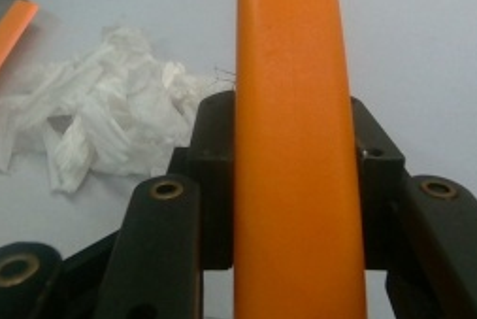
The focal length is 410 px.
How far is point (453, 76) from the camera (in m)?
0.278
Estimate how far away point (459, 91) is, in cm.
26.8
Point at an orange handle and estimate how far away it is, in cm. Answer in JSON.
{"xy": [295, 110], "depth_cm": 7.9}
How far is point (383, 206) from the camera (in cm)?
7.8
